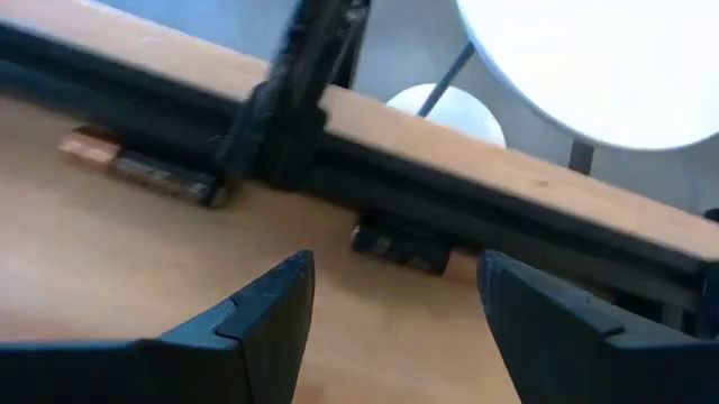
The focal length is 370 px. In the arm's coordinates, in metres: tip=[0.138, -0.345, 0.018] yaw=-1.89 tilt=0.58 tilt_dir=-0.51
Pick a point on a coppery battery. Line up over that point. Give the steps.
Coppery battery: at (193, 185)
Spot straight below the gripper: (393, 265)
Offset right in the image ≈ -0.065 m
Offset up in the image ≈ 0.024 m
Image right, in the arm's axes = (cos(yaw), sin(yaw)) = (cos(-1.89), sin(-1.89)) = (-0.314, -0.949)
Image up, in the arm's axes = (-sin(yaw), cos(yaw)) = (0.949, -0.314)
Move = offset right × image right + offset up × image up = -0.065 × (-0.314, -0.949) + 0.024 × (0.949, -0.314) = (0.043, 0.054) m
Goal = tip + move = (0.138, -0.345) + (0.043, 0.054) = (0.181, -0.291) m
Length of the move = √(0.043² + 0.054²) = 0.069 m
Lined up already (within 0.02 m)? 0.069 ≥ 0.02, so no
